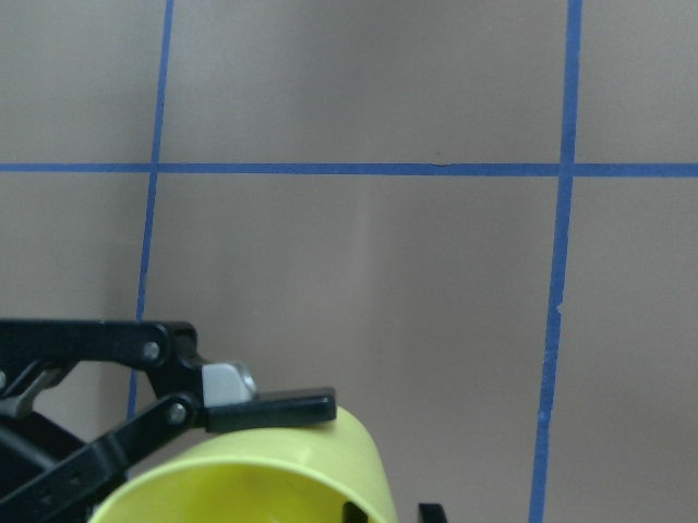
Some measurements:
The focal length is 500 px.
whats closer to the camera the spot at (544,298) or the spot at (299,300)
the spot at (544,298)

Find the distance between the spot at (561,374) and the camera.
0.369 m

Say the depth of the spot at (351,199).
0.431 m

